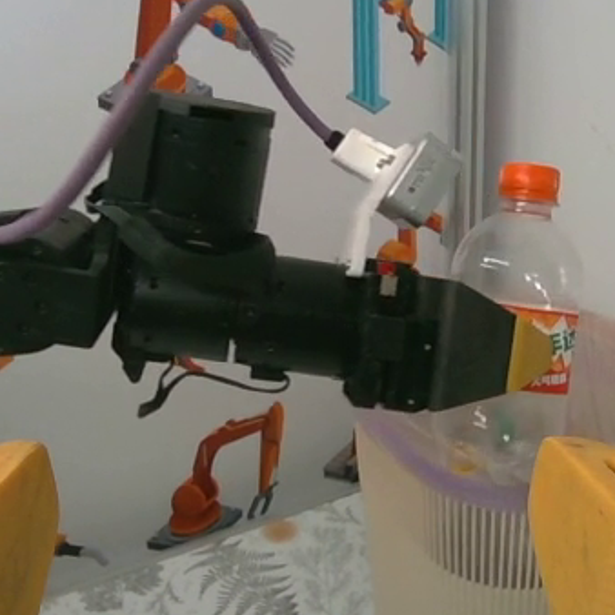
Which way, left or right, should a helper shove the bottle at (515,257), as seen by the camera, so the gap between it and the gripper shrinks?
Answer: Left
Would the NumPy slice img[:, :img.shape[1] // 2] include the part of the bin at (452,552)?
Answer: No
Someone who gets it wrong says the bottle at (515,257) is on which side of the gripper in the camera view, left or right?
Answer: Left
